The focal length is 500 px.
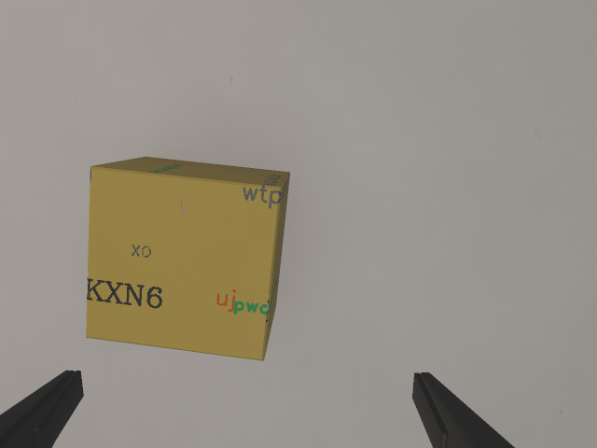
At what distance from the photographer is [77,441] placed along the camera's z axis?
0.877ft

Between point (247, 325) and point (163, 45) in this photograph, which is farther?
point (163, 45)

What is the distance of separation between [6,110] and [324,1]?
159 millimetres

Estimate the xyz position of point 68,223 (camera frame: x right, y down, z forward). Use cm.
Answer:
(-11.5, 0.0, 24.4)

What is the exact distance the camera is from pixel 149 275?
18.3 cm

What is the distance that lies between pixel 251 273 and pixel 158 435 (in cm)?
13.9

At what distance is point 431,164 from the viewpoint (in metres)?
0.233

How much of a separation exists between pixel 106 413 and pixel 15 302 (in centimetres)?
7.6

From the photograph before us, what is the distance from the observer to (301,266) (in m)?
0.244

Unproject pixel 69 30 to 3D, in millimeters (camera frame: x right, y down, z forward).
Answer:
(-106, -90, 226)

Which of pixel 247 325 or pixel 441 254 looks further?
pixel 441 254

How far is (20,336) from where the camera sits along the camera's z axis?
0.257m

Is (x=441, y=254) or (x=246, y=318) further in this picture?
(x=441, y=254)

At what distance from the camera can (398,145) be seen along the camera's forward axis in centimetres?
23.1

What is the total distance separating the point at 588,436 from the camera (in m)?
0.256

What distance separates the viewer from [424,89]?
226 millimetres

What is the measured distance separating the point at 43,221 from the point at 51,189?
0.017 m

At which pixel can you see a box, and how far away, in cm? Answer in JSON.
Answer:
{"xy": [185, 255], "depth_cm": 18.1}
